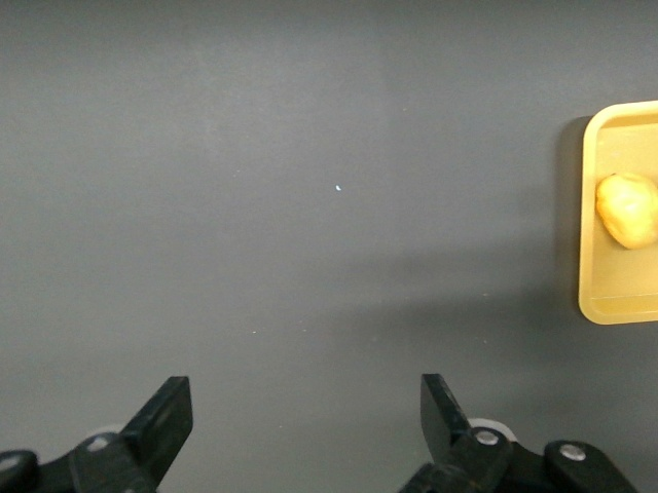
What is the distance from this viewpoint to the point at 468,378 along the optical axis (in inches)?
21.02

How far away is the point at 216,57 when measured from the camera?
0.459 meters

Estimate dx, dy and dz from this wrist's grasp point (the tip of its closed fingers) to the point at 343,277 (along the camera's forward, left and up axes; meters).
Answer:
(0.345, -0.025, 0.028)

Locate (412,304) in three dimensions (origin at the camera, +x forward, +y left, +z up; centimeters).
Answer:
(51.5, -10.4, -6.9)

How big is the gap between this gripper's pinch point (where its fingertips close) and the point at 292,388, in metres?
0.398

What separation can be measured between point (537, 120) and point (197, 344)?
1.672 feet

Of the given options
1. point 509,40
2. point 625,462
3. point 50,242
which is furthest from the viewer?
point 625,462

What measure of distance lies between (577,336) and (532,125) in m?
0.280

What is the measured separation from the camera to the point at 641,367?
528mm

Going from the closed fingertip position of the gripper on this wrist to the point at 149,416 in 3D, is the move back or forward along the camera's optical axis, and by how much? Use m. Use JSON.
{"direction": "back", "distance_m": 0.044}

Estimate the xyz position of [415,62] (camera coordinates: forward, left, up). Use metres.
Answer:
(0.458, -0.097, 0.219)

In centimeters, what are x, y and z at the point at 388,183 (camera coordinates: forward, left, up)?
(48.5, -6.8, 8.2)

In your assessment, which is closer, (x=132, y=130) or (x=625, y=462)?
(x=132, y=130)

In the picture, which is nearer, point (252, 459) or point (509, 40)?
point (509, 40)

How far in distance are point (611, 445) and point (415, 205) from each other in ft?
1.437

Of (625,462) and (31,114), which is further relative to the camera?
(625,462)

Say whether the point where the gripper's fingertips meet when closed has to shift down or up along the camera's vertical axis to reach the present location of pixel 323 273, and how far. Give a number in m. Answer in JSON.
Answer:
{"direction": "up", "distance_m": 0.033}

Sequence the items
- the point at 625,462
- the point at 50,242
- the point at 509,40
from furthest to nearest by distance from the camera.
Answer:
the point at 625,462 → the point at 50,242 → the point at 509,40

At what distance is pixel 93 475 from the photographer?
0.296 feet

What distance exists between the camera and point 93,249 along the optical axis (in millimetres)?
505

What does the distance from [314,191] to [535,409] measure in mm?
421

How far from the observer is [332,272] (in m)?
0.508

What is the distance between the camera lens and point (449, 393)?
5.23 inches

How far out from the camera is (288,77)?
463 millimetres

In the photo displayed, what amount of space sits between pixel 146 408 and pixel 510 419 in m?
0.550

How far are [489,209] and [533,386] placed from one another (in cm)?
25.2

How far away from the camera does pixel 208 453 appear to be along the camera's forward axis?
1.839 feet
